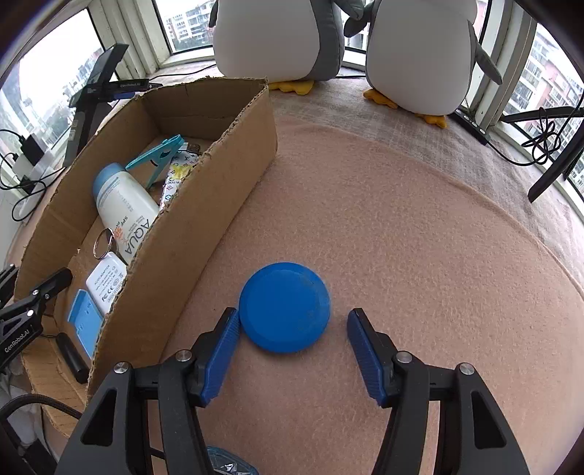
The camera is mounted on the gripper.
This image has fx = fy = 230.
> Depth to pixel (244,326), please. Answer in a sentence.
In this image, the depth of pixel (244,326) is roughly 11.5 cm.
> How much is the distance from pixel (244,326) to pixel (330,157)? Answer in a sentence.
The Euclidean distance from pixel (244,326) to pixel (330,157) measures 14.1 cm.
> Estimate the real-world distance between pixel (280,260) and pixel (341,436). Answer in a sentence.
Going straight from pixel (280,260) to pixel (341,436) covers 11.5 cm.
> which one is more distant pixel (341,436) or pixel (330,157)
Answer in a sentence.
For pixel (341,436) versus pixel (330,157), the deeper object is pixel (330,157).
